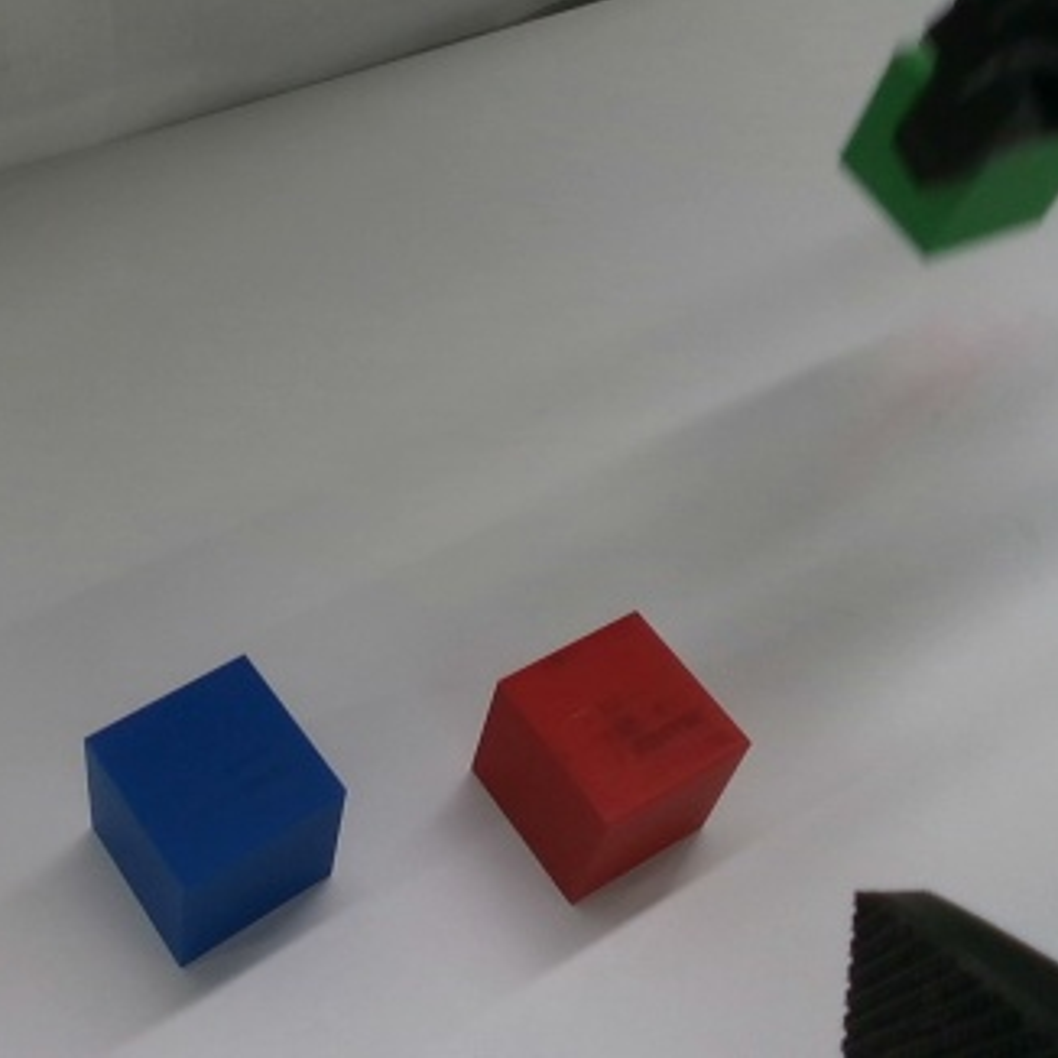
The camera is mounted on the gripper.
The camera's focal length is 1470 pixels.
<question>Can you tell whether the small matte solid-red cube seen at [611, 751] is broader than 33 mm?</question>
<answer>yes</answer>
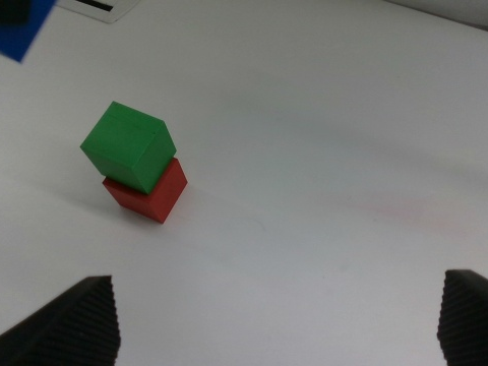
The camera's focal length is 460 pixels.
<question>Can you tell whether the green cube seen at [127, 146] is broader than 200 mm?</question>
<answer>no</answer>
